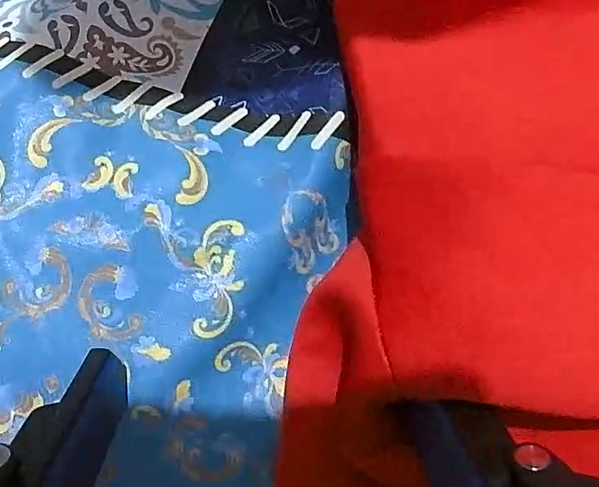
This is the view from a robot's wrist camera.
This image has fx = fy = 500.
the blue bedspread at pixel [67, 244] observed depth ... 4.7 inches
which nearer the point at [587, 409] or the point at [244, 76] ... the point at [587, 409]
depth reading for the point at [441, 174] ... 4.5 inches
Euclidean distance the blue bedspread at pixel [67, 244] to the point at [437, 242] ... 3.6 inches
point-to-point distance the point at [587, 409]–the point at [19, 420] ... 5.1 inches
